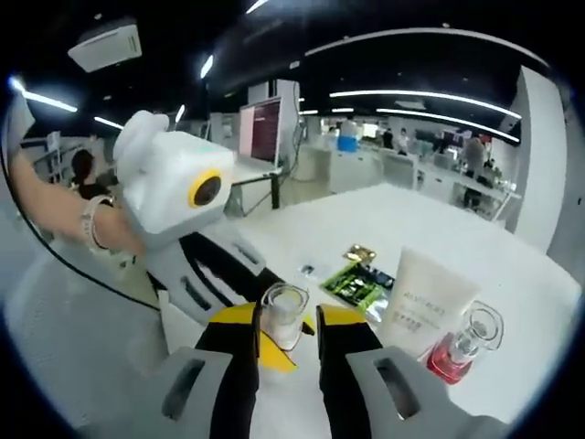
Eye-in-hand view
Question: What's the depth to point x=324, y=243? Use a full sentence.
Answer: The distance from the camera to point x=324, y=243 is 18.2 in.

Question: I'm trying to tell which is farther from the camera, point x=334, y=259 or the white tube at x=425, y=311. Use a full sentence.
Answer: In this photo, of point x=334, y=259 and the white tube at x=425, y=311, the more distant one is point x=334, y=259.

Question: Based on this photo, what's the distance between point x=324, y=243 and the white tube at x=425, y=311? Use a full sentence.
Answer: The white tube at x=425, y=311 lies at a distance from point x=324, y=243 of about 14.6 in.

